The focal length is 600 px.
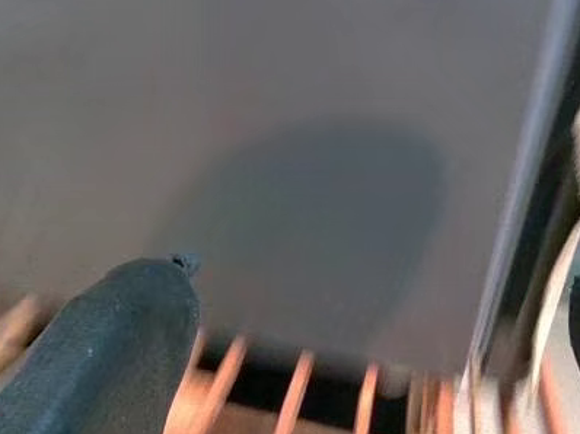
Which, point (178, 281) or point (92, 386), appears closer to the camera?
point (92, 386)

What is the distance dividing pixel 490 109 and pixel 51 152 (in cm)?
25.1

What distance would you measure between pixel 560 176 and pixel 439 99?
77 mm

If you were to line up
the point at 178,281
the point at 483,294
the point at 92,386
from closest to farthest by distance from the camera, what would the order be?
1. the point at 92,386
2. the point at 178,281
3. the point at 483,294

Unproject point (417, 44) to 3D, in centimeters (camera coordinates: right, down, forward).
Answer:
(6.1, -8.2, 28.2)

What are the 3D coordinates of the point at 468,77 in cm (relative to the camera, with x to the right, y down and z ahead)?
(8.7, -6.7, 28.4)

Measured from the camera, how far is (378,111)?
302mm

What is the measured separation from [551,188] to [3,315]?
1.216 feet

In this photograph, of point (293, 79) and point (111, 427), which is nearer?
point (111, 427)

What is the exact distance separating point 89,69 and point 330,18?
0.135m

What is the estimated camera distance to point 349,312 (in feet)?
1.215

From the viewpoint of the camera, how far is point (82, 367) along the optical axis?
6.5 centimetres

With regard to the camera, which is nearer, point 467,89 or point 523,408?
point 467,89

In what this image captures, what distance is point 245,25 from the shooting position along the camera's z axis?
29.6cm

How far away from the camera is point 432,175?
12.33 inches

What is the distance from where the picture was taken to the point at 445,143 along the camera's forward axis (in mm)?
303

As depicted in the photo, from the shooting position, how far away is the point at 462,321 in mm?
353

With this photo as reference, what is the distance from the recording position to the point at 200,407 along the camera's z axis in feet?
1.078

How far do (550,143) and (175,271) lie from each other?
0.836ft

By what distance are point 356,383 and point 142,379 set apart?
344mm

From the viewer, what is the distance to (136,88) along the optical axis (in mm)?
328

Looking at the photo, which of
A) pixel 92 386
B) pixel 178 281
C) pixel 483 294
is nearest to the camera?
pixel 92 386

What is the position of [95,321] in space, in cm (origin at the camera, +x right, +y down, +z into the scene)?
(-2.3, 1.3, 7.3)
